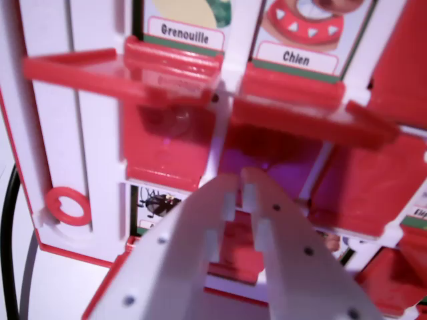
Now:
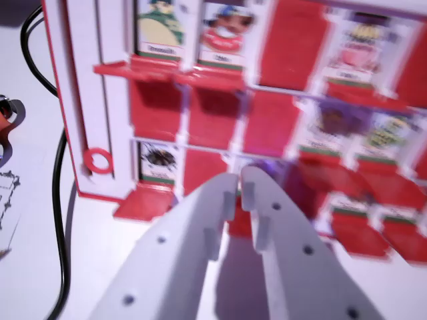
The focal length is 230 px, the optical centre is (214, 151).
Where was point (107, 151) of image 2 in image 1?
[82, 192]
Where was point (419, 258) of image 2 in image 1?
out of view
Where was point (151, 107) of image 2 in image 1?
[158, 135]
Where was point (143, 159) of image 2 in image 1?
[139, 206]
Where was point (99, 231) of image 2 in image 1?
[68, 301]
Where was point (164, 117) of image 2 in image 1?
[179, 153]
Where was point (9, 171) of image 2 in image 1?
out of view
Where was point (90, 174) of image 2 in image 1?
[56, 222]
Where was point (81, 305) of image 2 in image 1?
out of view
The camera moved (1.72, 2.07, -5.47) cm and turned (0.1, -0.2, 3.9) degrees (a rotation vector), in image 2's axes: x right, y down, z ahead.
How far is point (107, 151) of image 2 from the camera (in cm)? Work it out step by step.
Same point in image 1: (82, 192)
Lens distortion: small
With the camera's turn undone = (82, 192) rotated by (-0.1, 0.2, -3.9) degrees = (86, 201)
Shift in y = 201 - 151 = 50 px
Pixels from centre = 201 - 151 = 50 px
Depth = (focal length * move down - pixels from centre * move ahead) / shift = (230 * 2.07 - 50 * (-5.47)) / 50 = (476.1 - (-273.5)) / 50 = 749.6 / 50 = 15.0 cm
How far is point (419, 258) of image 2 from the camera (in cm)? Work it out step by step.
Same point in image 1: out of view, so can't triangulate
Depth ~ 13.0 cm
